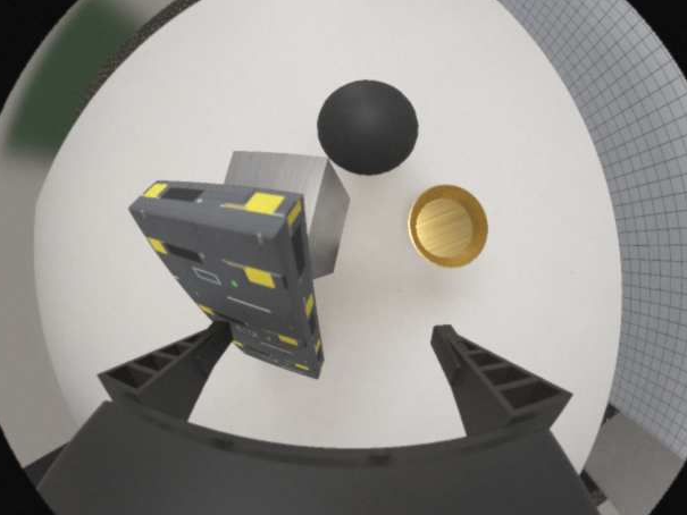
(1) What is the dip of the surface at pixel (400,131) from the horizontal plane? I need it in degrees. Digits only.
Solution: 49
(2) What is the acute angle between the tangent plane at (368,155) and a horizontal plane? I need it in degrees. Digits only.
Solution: 62
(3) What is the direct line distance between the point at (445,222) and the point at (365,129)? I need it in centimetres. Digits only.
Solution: 9.0
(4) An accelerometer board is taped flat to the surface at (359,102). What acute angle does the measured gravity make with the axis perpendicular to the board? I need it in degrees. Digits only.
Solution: 7
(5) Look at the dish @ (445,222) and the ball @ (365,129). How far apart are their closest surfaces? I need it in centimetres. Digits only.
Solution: 2.4
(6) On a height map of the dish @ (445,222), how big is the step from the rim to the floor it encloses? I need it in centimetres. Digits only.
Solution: 1.3
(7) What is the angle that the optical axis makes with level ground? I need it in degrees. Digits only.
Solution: 81
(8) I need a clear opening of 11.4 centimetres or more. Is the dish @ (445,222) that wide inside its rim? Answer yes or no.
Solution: no
